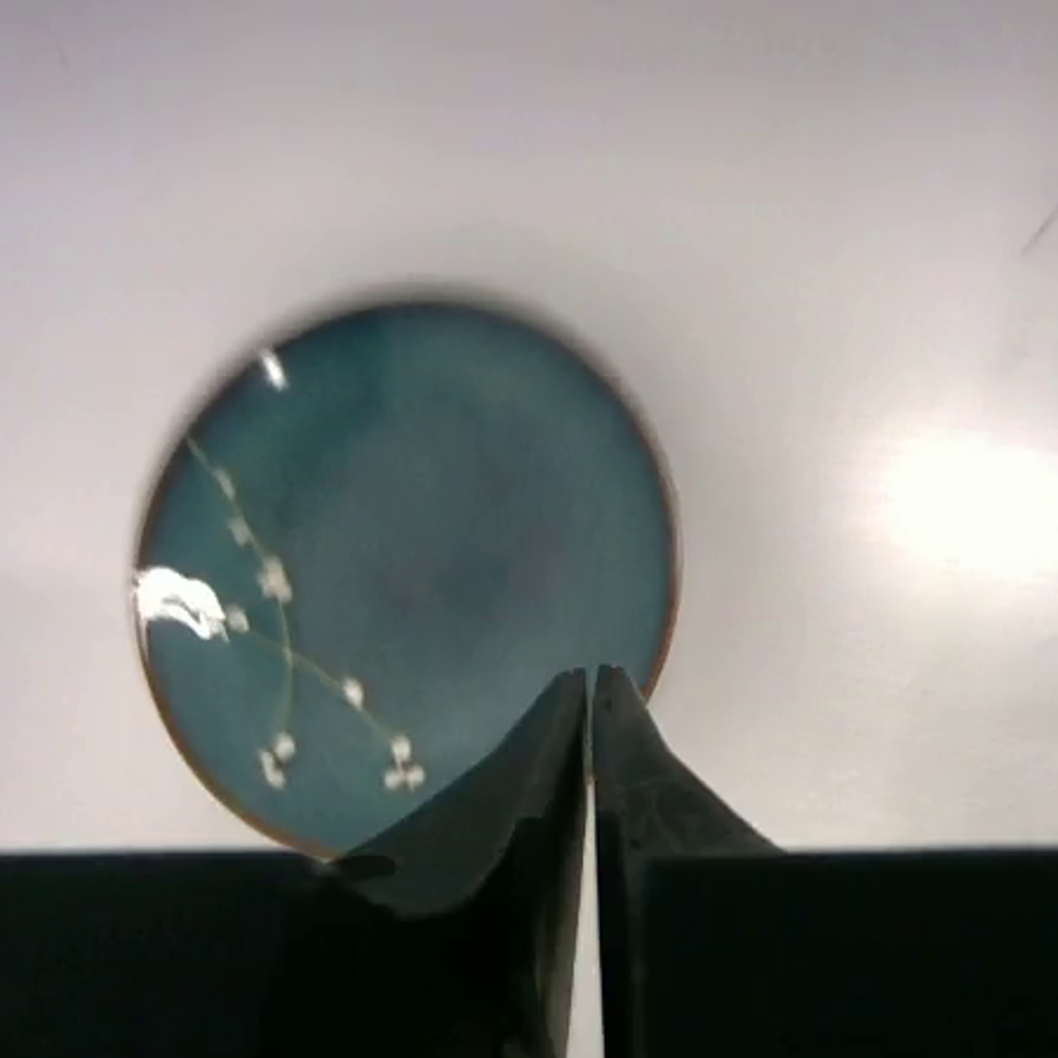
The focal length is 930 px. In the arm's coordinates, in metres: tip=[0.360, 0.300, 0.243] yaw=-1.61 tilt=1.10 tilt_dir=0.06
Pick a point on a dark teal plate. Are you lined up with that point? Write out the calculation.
Dark teal plate: pixel (405, 565)
Where the gripper would land if lowered vertically: (723, 735)
Gap right in the image ≈ -0.117 m
Gap up in the image ≈ 0.064 m
Image right, in the arm's axes = (cos(yaw), sin(yaw)) = (cos(-1.61), sin(-1.61)) = (-0.039, -0.999)
Image up, in the arm's axes = (-sin(yaw), cos(yaw)) = (0.999, -0.039)
Move = gap right · image right + gap up · image up = -0.117 · (-0.039, -0.999) + 0.064 · (0.999, -0.039) = (0.068, 0.114) m
Target = tip + move = (0.360, 0.300) + (0.068, 0.114) = (0.428, 0.414) m
Length of the move = √(0.068² + 0.114²) = 0.133 m
Lined up (within 0.02 m)? 0.133 ≥ 0.02, so no
